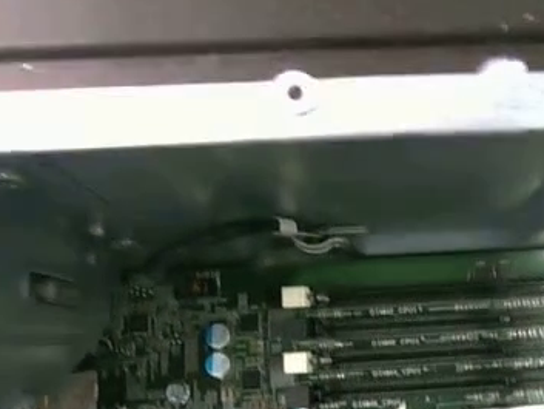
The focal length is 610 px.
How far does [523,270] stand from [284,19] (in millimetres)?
166

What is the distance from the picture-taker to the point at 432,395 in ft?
0.65

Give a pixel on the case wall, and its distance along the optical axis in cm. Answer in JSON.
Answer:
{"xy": [356, 23], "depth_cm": 6.7}

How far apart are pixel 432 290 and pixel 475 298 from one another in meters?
0.01

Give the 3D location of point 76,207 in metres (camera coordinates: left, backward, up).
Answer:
(0.040, -0.132, -0.001)

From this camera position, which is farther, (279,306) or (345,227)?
(279,306)

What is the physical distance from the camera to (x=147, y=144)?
0.07 metres

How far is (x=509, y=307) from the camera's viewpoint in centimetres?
20.0

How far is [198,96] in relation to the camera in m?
0.07

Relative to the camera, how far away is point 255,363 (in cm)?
20.5

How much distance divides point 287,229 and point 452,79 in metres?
0.11

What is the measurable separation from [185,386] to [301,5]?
162 mm

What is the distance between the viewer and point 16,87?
0.07 m

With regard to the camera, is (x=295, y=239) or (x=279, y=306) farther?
(x=279, y=306)

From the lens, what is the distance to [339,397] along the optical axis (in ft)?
0.65

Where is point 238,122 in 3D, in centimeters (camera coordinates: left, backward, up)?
(0.3, -6.7, 0.9)

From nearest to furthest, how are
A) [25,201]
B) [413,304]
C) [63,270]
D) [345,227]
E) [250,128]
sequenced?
[250,128] < [25,201] < [63,270] < [345,227] < [413,304]

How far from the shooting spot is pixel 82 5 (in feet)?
0.23
